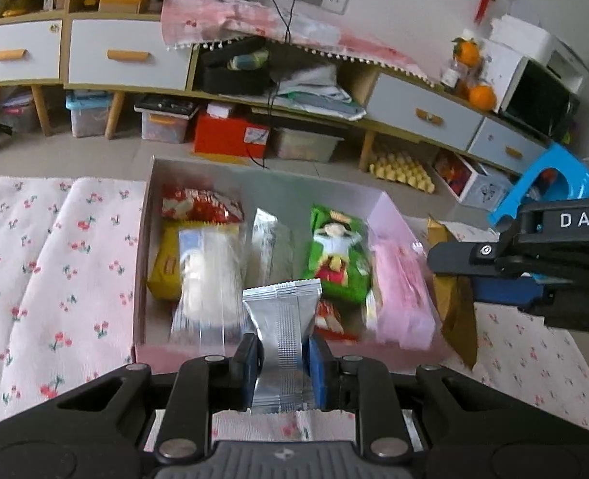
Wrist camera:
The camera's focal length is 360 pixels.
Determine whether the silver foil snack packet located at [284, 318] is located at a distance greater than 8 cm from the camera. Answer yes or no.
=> Yes
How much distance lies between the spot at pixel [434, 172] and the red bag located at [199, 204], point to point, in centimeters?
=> Approximately 142.7 cm
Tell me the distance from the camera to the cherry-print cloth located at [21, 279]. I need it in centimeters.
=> Approximately 21.5 cm
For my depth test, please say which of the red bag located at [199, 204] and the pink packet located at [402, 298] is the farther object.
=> The red bag
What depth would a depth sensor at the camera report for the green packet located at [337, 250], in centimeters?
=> Approximately 28.1 cm
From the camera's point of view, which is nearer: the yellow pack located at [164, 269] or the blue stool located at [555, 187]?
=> The yellow pack
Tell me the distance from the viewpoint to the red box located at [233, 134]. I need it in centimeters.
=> Approximately 104.8 cm
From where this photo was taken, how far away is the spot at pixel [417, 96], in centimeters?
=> Approximately 106.3 cm
